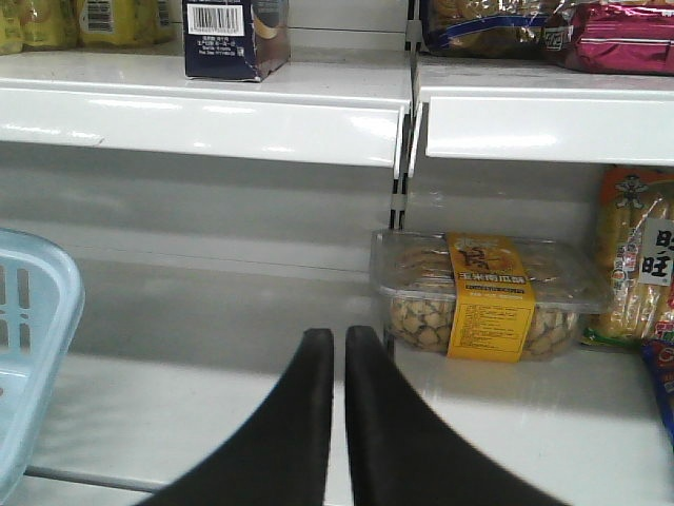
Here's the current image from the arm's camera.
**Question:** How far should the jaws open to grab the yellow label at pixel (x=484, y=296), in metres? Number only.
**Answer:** 0.071

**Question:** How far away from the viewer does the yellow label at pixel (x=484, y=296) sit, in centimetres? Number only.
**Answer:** 49.6

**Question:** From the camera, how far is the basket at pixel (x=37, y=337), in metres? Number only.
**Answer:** 0.378

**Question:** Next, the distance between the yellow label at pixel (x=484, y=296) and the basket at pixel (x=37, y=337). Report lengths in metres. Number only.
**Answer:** 0.375

